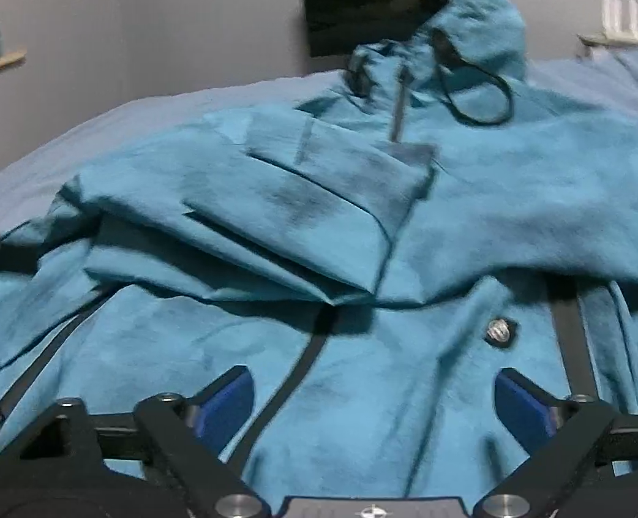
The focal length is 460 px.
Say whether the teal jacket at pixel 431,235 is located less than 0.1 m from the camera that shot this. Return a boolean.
false
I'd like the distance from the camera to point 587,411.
Roughly 7.9 cm.
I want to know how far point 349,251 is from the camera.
29.0 cm, roughly.
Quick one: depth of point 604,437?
Point 604,437 sits about 7.0 cm away.
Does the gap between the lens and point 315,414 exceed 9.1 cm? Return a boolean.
true
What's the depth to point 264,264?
It's roughly 29.0 cm from the lens.
